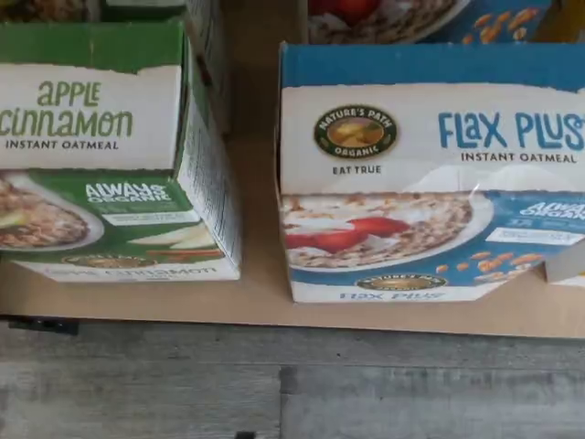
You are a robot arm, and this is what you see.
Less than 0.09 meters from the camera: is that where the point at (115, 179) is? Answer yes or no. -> No
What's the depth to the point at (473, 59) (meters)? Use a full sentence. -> The point at (473, 59) is at a depth of 0.204 meters.
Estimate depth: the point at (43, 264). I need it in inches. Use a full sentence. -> Along the camera's viewing axis, the point at (43, 264) is 12.4 inches out.
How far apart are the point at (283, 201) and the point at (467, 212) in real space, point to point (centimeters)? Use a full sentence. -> The straight-line distance between the point at (283, 201) and the point at (467, 212) is 7.1 centimeters.
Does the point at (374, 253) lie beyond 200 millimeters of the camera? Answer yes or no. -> Yes
